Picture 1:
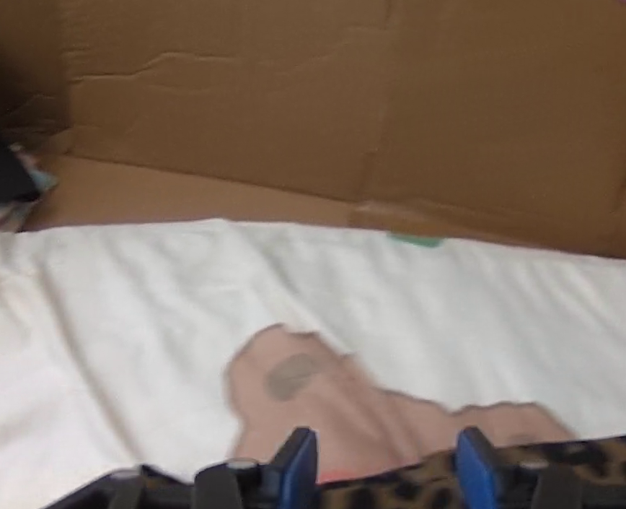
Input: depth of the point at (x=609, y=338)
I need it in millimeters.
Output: About 305 mm.
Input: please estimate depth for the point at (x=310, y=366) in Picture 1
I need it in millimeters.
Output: About 274 mm.
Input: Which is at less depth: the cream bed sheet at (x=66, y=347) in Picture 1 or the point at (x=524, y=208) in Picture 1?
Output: The cream bed sheet at (x=66, y=347) in Picture 1.
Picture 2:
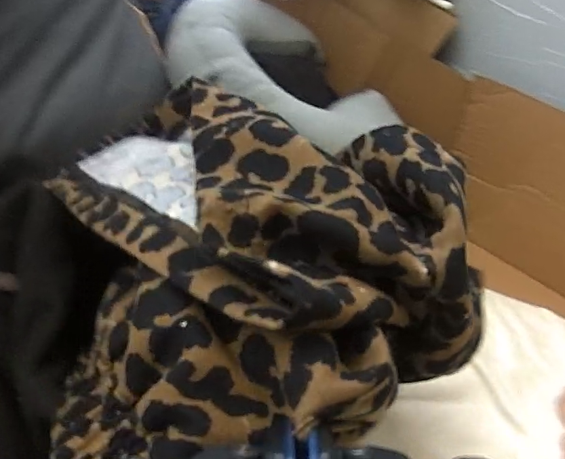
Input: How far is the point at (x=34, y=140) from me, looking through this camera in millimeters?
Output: About 383 mm.
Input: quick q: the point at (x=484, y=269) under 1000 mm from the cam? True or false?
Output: True.
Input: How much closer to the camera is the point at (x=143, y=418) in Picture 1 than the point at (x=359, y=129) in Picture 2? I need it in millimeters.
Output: 287 mm.
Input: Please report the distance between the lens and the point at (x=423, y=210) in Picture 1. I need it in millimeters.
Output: About 423 mm.
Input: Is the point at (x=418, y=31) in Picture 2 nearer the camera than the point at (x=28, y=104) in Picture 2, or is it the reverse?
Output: The point at (x=28, y=104) in Picture 2.
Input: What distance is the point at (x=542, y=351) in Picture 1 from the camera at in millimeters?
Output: About 295 mm.
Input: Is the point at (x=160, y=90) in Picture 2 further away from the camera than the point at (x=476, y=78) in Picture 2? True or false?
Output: False.
